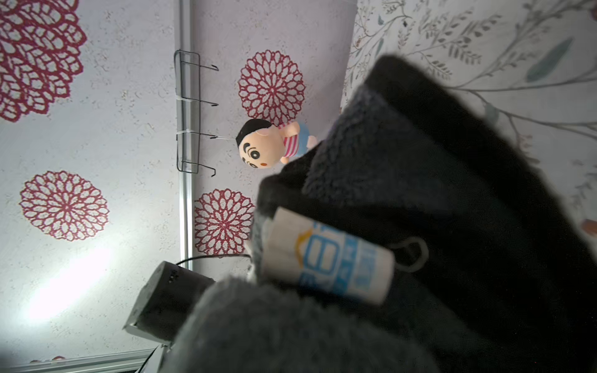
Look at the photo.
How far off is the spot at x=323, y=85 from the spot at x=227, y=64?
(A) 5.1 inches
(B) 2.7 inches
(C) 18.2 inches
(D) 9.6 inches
D
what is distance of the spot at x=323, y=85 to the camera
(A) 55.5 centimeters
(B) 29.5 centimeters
A
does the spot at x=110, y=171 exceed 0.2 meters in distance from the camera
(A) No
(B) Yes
B
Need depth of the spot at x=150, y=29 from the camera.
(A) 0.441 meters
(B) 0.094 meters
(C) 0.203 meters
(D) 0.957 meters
A
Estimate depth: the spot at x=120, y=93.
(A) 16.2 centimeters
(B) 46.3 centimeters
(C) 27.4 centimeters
B
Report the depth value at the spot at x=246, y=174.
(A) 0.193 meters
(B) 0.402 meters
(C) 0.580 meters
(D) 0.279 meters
C
